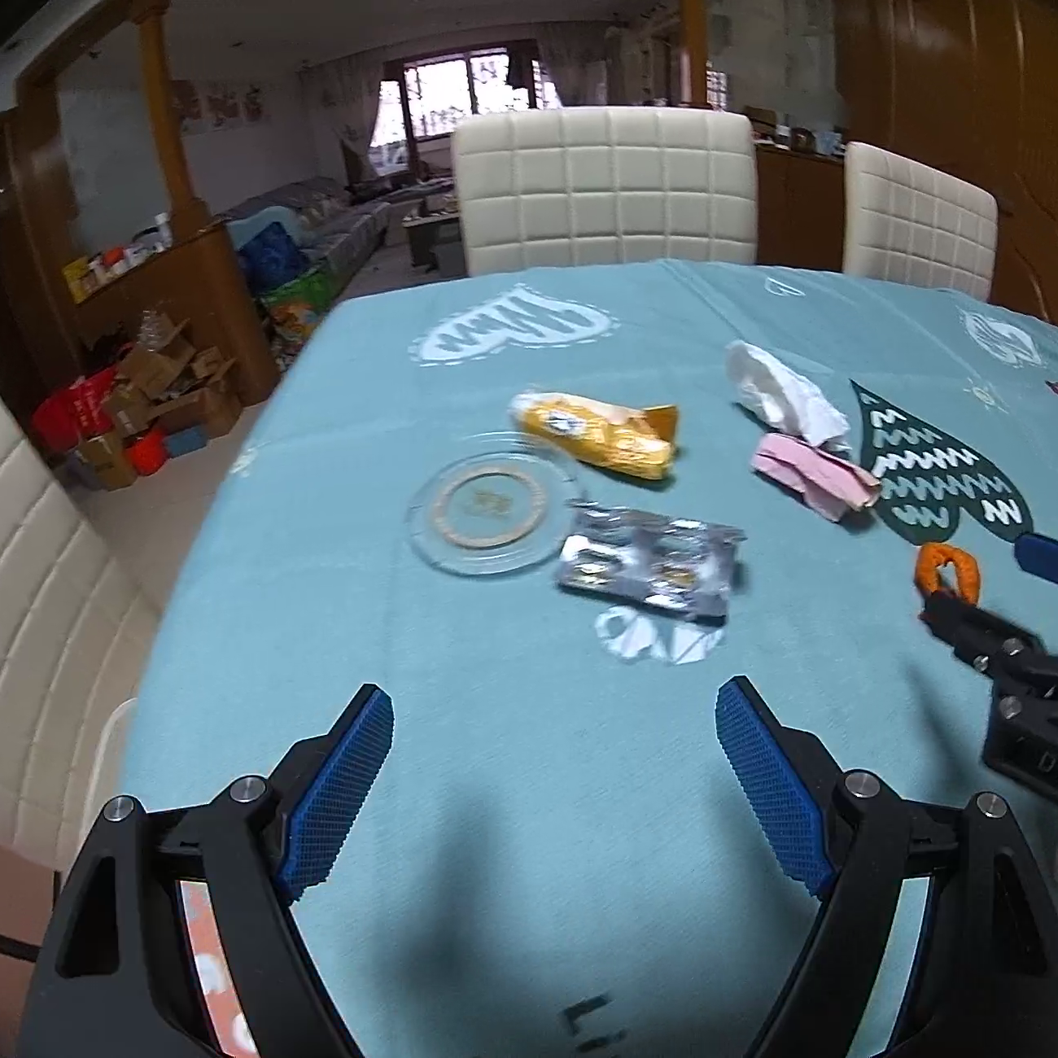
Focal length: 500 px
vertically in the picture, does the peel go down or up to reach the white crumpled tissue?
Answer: up
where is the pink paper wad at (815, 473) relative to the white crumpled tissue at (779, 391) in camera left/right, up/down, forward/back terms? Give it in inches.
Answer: 0 to the right / 2 down / 1 back
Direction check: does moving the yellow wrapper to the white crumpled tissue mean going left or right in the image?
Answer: right
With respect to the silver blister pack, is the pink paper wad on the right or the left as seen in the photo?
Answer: right
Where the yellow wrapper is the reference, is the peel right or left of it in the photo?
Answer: right
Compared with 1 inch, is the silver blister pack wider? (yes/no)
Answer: Yes
